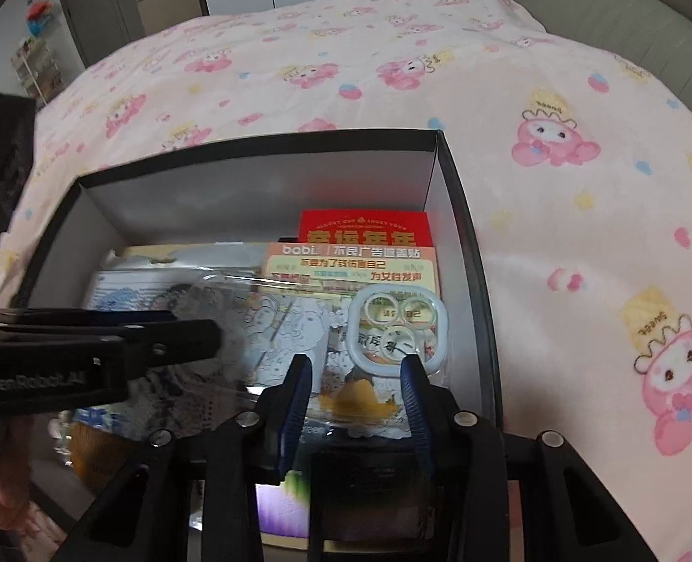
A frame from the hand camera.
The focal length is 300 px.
the point at [542, 144] depth (from camera):
7.8 inches
closer one (the point at [539, 294], the point at [323, 88]):
The point at [539, 294]
the point at [542, 144] → the point at [167, 66] length:
27.3 inches
depth of the point at [167, 66]:
17.1 inches
front-most of the point at [409, 222], the point at [135, 95]:
The point at [409, 222]
depth to the point at [290, 325]:
6.2 inches
